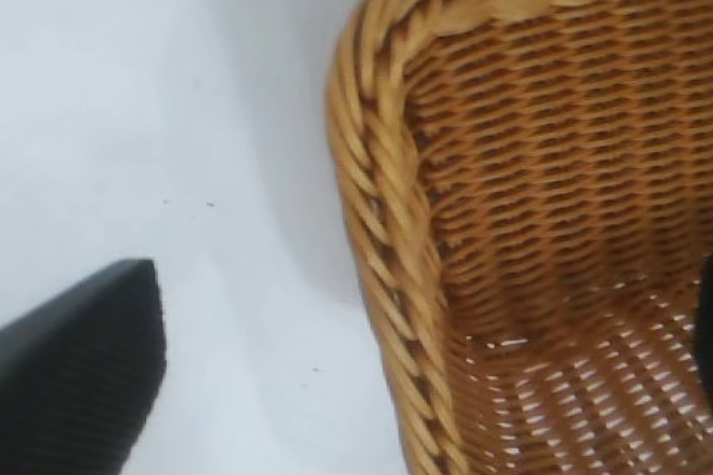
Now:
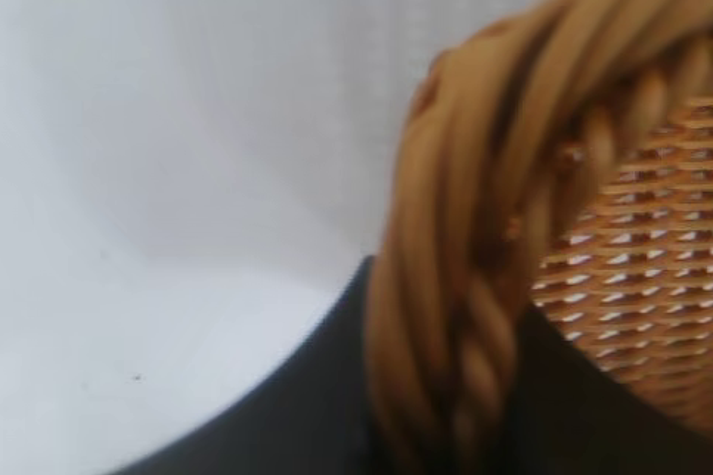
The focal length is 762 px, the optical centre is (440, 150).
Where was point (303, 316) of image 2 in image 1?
hidden
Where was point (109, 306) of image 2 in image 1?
[198, 133]
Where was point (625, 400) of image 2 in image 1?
on the gripper
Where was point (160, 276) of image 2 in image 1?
[244, 114]
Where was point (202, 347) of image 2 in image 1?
[271, 189]
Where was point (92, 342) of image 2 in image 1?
[178, 166]
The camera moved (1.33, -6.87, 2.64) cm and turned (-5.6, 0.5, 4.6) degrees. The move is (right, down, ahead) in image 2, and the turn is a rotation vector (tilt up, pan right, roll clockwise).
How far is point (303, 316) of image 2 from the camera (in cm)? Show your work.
Same point in image 1: hidden, so can't triangulate
Depth ~ 24.7 cm
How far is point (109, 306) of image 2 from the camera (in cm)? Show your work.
Same point in image 1: (198, 133)
Lens distortion: small
Corrected for the turn = (198, 133) rotated by (5.6, -0.5, -4.6) degrees = (186, 78)
Shift in y = 78 - 306 = -228 px
Pixels from centre = 78 - 150 = -72 px
Depth = (focal length * move down - pixels from centre * move ahead) / shift = (762 * (-6.87) - (-72) * 2.64) / (-228) = (-5234.94 - (-190.08)) / (-228) = -5044.86 / (-228) = 22.1 cm
